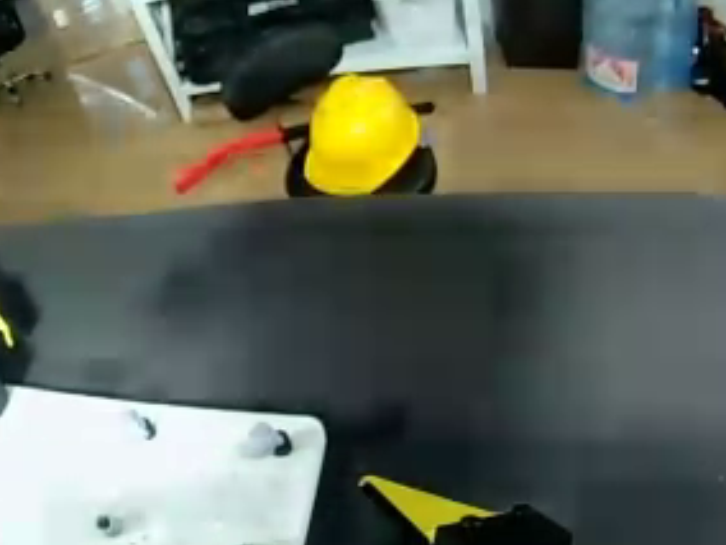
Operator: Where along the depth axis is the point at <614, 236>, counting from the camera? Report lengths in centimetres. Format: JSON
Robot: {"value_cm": 35.6}
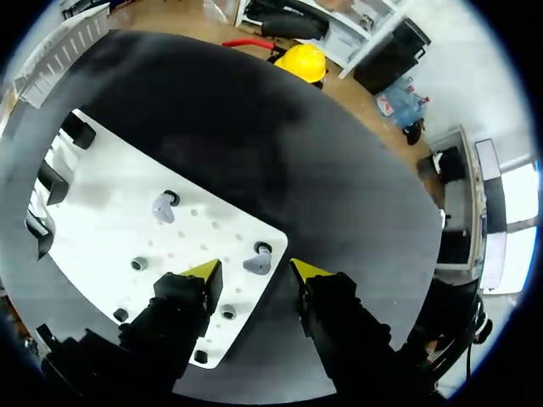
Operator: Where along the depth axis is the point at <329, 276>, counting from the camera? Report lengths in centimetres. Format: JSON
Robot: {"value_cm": 8.3}
